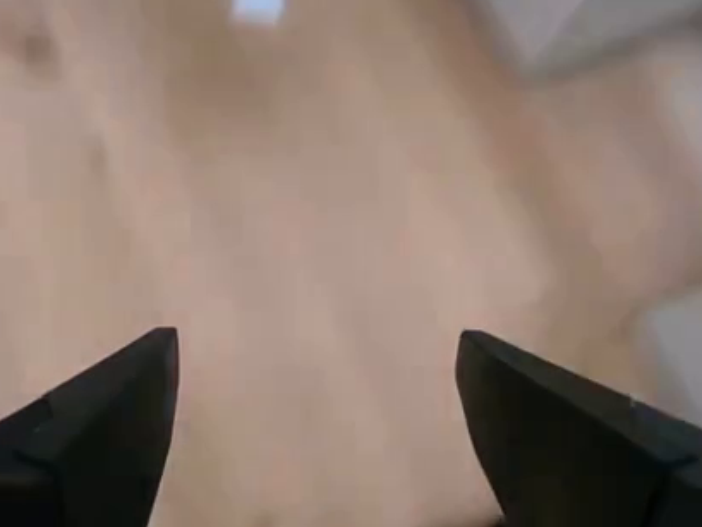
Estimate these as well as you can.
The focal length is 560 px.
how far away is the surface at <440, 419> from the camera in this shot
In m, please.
~0.358 m.
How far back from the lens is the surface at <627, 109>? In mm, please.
~430 mm.
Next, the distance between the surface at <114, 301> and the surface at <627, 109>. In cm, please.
~38.4 cm.
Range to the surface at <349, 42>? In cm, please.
~40.3 cm.
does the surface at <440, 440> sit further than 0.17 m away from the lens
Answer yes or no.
Yes.
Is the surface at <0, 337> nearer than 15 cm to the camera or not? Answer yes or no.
No.
